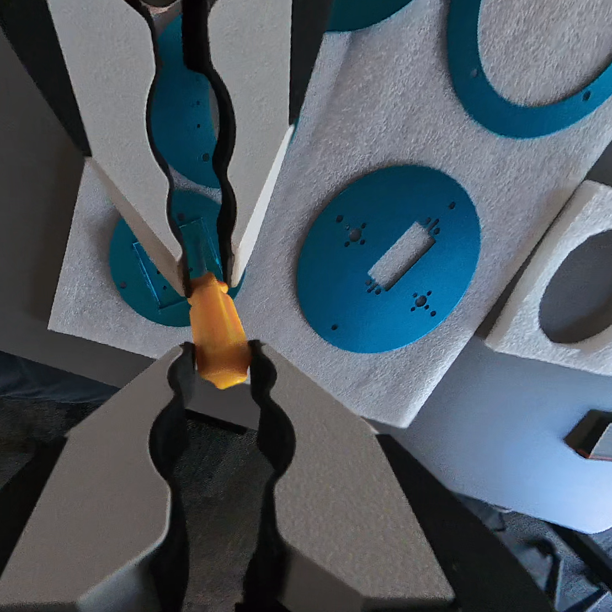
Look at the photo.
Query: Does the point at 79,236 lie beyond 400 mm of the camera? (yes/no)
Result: No
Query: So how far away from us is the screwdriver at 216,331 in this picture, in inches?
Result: 5.7 in
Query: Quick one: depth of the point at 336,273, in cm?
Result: 29.8 cm
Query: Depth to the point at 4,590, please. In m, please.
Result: 0.052 m
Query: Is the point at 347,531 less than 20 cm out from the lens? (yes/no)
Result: Yes
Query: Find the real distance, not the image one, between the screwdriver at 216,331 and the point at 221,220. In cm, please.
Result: 5.3 cm
